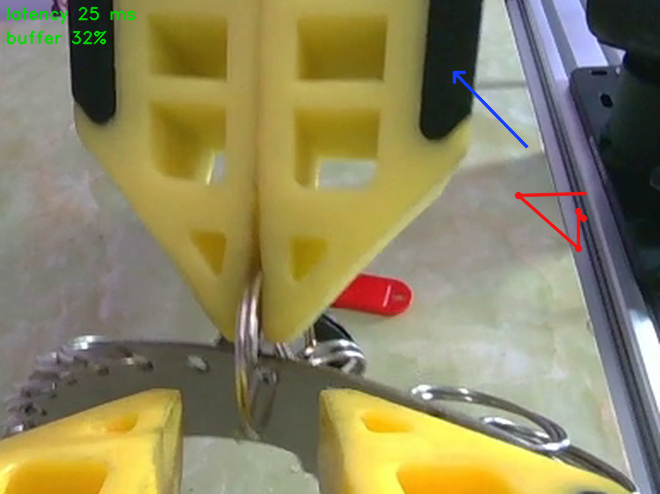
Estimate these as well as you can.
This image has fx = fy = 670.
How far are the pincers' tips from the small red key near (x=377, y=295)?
Distance is 254 mm.
